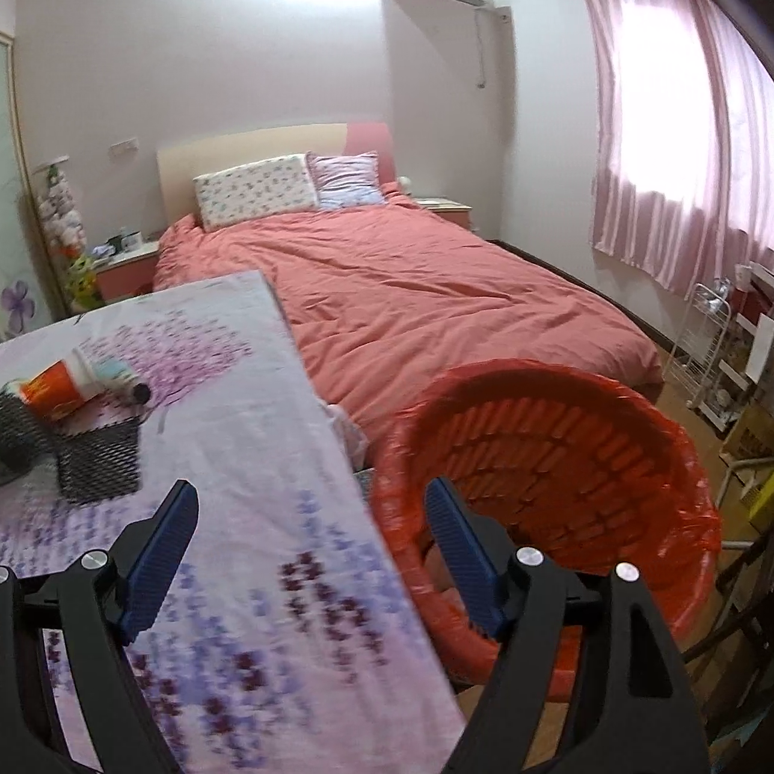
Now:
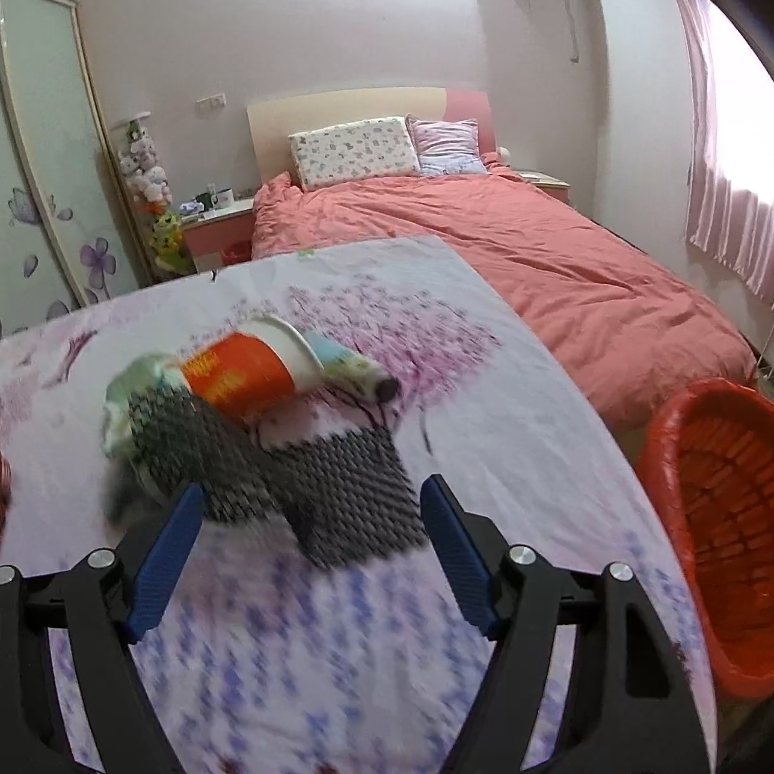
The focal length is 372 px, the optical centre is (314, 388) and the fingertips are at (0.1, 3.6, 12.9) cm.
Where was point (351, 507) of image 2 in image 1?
[100, 470]
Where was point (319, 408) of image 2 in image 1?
[106, 409]
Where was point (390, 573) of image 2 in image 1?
[111, 508]
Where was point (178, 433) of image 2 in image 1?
[7, 422]
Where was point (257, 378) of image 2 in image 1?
[55, 387]
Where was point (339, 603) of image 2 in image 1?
[79, 526]
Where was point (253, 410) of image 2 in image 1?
[56, 409]
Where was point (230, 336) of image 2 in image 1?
[56, 363]
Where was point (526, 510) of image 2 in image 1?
[215, 472]
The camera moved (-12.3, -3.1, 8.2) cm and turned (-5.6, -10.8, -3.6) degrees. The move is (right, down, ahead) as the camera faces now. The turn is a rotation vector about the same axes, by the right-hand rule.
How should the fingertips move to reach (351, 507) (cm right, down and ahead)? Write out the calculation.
Match in image 1: (100, 470)
Lens distortion: too large to triangulate
Depth ≈ 16.9 cm
Right of the camera ≈ 1.7 cm
Down from the camera ≈ 5.6 cm
From the fingertips = (right, down, depth) - fingertips = (1.7, 5.6, 16.9) - (0.1, 3.6, 12.9) = (1.6, 2.0, 4.0) cm
Would the fingertips close on that exact spot? no
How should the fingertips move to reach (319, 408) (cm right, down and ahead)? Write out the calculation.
Match in image 1: (106, 409)
Lens distortion: too large to triangulate
Depth ≈ 22.3 cm
Right of the camera = (x - centre x) · depth / focal length = (319 - 314) · 22.3 / 372 = 0.3 cm
Down from the camera = (y - centre y) · depth / focal length = (408 - 388) · 22.3 / 372 = 1.2 cm
From the fingertips = (right, down, depth) - fingertips = (0.3, 1.2, 22.3) - (0.1, 3.6, 12.9) = (0.2, -2.4, 9.4) cm
Would the fingertips close on that exact spot? no
